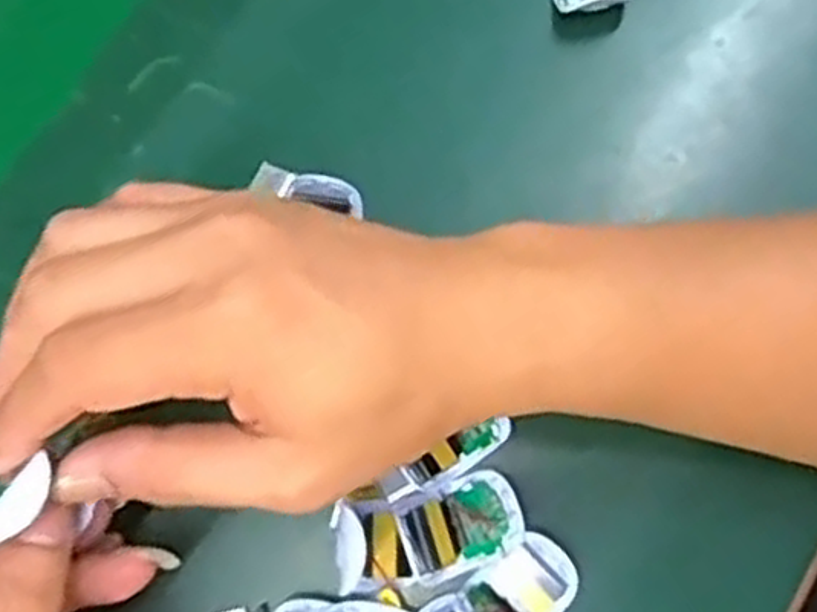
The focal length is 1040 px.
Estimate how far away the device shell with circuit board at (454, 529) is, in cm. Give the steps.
Edge pixels: (399, 588), (523, 513)
Actual span ≈ 5.0 cm
Span in the image = √((523 - 399)² + (588 - 513)²) = 145 px
Distance = focal length × actual span / span in the image = 1040 × 5.0 / 145 = 35.9 cm
